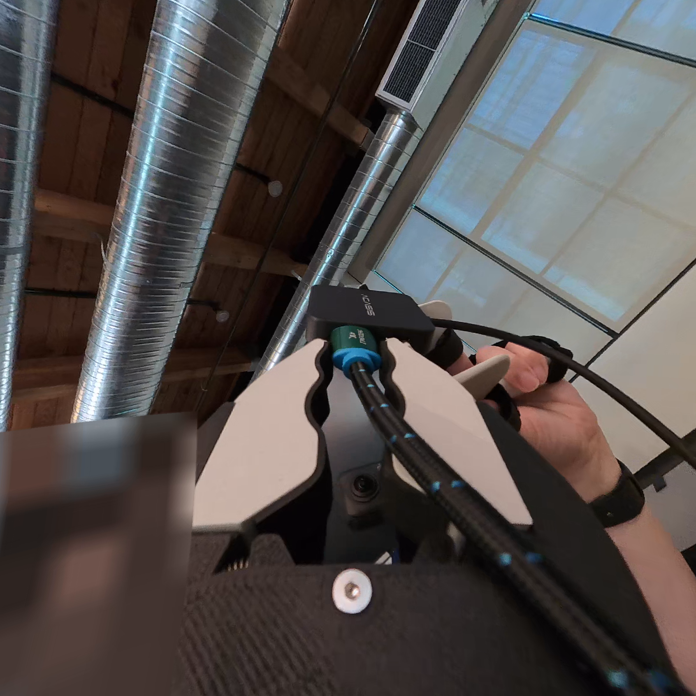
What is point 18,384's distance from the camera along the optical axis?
229.7 cm

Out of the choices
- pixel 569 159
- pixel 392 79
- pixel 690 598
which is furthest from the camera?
pixel 569 159

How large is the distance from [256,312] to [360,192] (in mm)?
1688

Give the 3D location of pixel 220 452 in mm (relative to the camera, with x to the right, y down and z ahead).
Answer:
(-30, 25, 78)

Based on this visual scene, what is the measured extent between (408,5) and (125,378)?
3.427 m

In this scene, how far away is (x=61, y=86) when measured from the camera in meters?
1.741

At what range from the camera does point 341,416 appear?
1902 mm

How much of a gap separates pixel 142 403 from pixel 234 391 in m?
1.820

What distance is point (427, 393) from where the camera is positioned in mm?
96

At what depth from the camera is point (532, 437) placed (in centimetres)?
19.2

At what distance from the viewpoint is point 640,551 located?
21.7 cm

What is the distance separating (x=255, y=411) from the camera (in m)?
0.091

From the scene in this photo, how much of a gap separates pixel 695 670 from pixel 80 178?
2.793 m

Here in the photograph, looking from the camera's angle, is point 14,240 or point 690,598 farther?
point 14,240

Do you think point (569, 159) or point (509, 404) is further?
point (569, 159)

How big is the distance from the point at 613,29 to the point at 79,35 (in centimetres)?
326.5

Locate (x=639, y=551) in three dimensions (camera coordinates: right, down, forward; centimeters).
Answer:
(20.2, 14.1, 21.7)

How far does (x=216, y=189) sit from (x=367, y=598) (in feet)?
6.853

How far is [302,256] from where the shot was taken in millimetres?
3442

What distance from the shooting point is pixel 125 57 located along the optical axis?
183.0 cm

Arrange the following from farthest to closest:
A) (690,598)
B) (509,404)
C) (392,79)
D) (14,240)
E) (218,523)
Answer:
1. (392,79)
2. (14,240)
3. (690,598)
4. (509,404)
5. (218,523)

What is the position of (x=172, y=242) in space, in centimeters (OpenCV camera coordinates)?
(-93.3, -55.7, 182.6)

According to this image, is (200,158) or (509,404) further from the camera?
(200,158)
